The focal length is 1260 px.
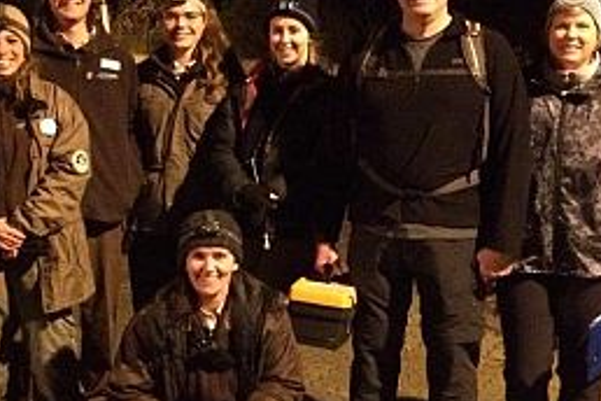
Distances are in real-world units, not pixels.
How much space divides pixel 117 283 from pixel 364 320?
1.02 m

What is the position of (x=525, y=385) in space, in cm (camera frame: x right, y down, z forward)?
(79, 65, 455)

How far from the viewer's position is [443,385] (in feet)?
14.3

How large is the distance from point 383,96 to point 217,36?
0.94m

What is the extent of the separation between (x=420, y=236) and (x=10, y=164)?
1.43 m

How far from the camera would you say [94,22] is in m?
4.78

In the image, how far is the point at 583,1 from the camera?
4.25m

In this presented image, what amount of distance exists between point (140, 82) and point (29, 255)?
2.83 feet

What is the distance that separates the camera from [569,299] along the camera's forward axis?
4396mm

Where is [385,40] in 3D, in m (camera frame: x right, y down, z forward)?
(0.28, -0.54, 4.28)

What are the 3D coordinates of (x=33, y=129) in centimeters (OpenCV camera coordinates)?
(-93, -25, 435)

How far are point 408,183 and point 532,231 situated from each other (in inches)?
19.1

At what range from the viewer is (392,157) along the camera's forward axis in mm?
4208

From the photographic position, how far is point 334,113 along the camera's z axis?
14.7 ft

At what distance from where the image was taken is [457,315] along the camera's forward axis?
428cm

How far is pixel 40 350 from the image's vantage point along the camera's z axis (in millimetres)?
4530

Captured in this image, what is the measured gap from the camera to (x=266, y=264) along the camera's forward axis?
455 cm

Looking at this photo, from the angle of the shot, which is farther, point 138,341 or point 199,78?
point 199,78

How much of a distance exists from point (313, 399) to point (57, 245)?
1820 millimetres
